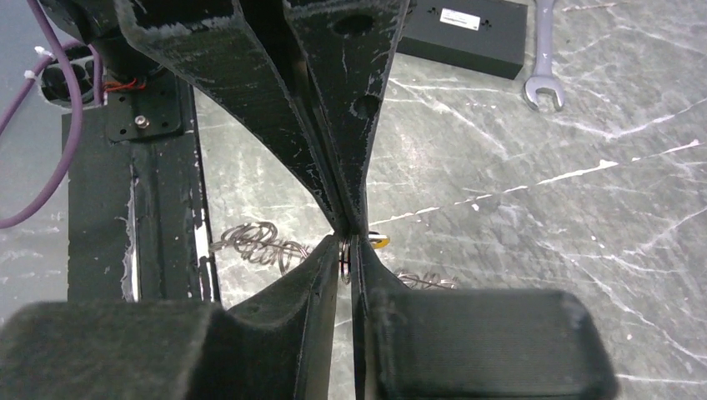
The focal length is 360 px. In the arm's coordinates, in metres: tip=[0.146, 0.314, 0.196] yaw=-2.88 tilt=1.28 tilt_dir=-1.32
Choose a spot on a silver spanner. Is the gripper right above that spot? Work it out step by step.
Silver spanner: pixel (541, 82)
Spot straight below the gripper: (341, 303)
Gap right in the picture ≈ 0.227 m
Gap up in the picture ≈ 0.252 m
Picture right, in the arm's axes = (cos(yaw), sin(yaw)) = (cos(-2.88), sin(-2.88)) = (-0.966, -0.259)
Picture up, in the arm's axes = (-sin(yaw), cos(yaw)) = (0.259, -0.966)
Move = gap right * picture right + gap up * picture up = 0.227 * (-0.966, -0.259) + 0.252 * (0.259, -0.966) = (-0.154, -0.302) m
Goal = tip + move = (0.146, 0.314) + (-0.154, -0.302) = (-0.008, 0.012) m
Length of the move = sqrt((-0.154)^2 + (-0.302)^2) = 0.339 m
Lined up (within 0.02 m)? 0.339 >= 0.02, so no
